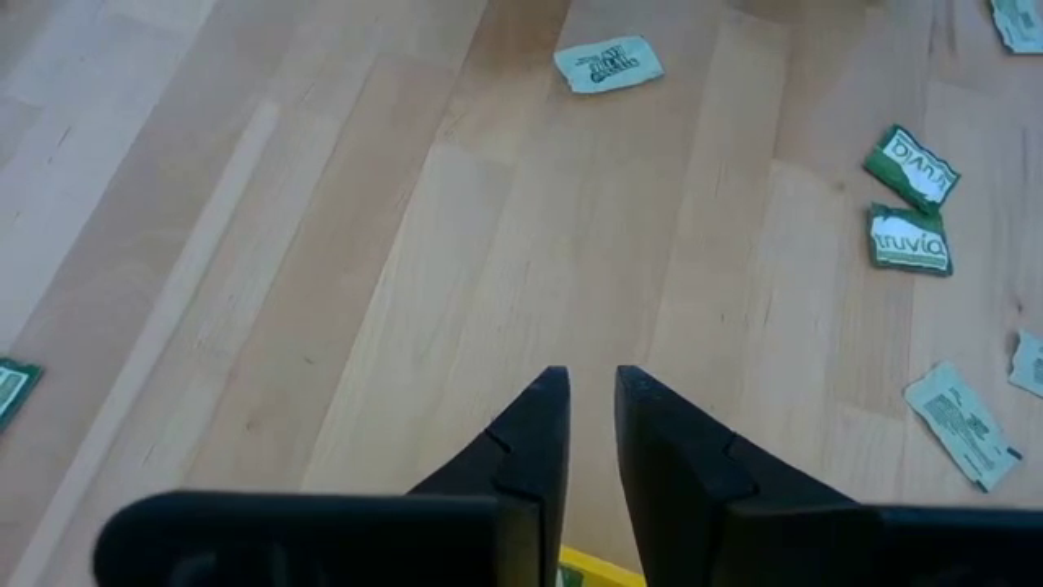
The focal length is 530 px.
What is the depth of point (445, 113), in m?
0.292
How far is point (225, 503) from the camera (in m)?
0.035
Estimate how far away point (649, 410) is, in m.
0.083
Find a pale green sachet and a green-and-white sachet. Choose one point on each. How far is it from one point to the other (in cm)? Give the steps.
Pale green sachet: pixel (942, 400), depth ≈ 28.0 cm
Green-and-white sachet: pixel (918, 173), depth ≈ 31.5 cm
Difference in the image plane ≈ 13.1 cm
Depth difference = 31.5 − 28.0 = 3.5 cm
Distance = √(difference in the image plane² + depth difference²) = √(13.1² + 3.5²) = 13.6 cm
